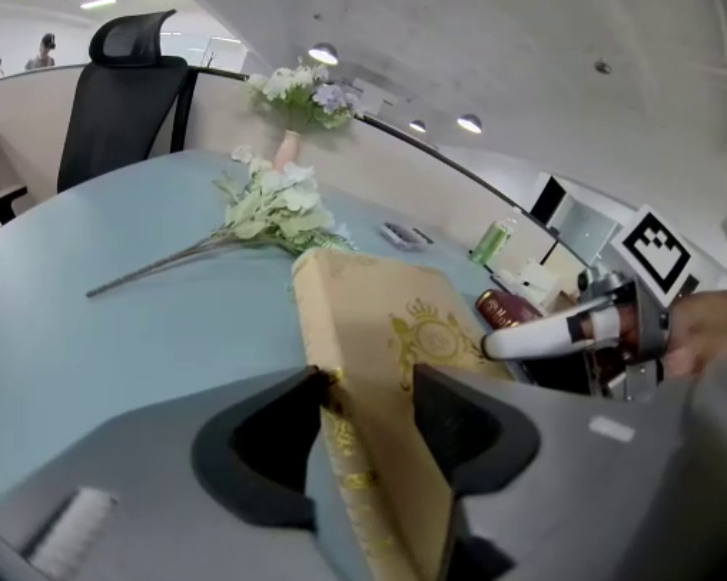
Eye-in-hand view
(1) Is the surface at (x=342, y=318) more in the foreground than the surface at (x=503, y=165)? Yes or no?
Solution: yes
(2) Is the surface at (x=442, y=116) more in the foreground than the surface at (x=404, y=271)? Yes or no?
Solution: no
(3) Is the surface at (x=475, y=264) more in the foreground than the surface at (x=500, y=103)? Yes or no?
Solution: yes
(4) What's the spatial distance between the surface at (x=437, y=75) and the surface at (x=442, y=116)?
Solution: 1.8 m
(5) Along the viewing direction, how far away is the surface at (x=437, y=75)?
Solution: 3.2 m
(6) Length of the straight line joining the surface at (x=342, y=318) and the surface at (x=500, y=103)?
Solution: 5.8 m
